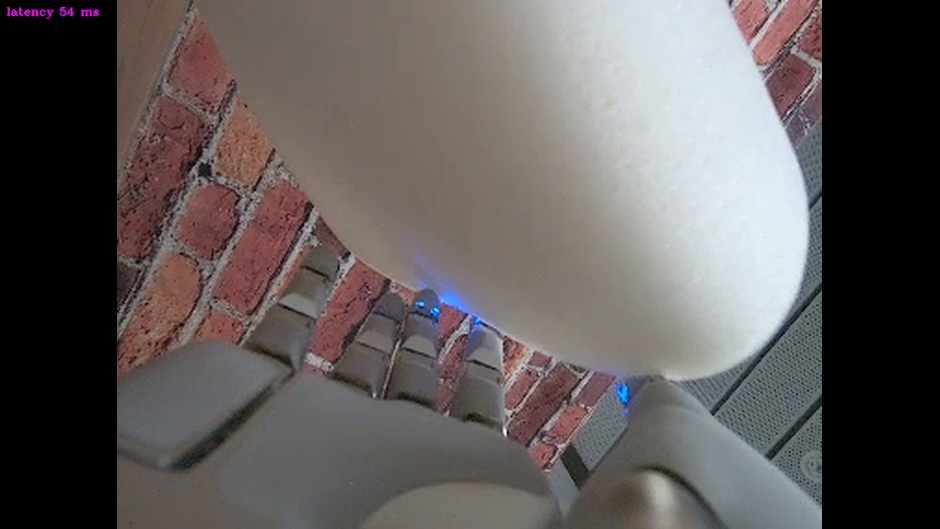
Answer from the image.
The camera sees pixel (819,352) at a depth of 118.1 cm.
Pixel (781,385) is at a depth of 120.6 cm.
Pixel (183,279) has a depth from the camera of 52.3 cm.
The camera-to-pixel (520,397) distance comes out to 75.1 cm.
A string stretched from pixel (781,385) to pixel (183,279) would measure 147.8 cm.
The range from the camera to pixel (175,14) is 43.5 cm.
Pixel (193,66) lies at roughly 46.7 cm from the camera.
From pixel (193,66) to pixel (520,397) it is 65.6 cm.
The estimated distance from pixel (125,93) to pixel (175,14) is 9.3 cm.
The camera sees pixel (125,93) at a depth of 41.0 cm.
